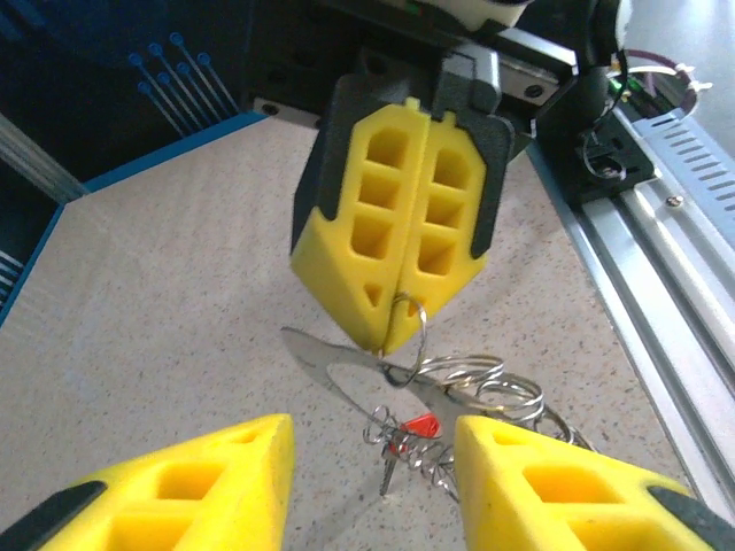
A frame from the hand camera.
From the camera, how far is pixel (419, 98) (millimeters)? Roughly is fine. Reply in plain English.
119mm from the camera.
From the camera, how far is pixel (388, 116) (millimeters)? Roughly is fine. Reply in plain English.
114mm from the camera.
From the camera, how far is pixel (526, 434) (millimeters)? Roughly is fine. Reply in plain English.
80mm from the camera.
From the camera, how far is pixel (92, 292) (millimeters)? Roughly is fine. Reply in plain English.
568mm from the camera.
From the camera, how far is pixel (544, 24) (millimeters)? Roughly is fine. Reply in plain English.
317mm from the camera.
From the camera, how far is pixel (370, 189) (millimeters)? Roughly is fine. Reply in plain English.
117mm from the camera.
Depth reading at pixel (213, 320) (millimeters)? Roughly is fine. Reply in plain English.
It's roughly 452mm from the lens.
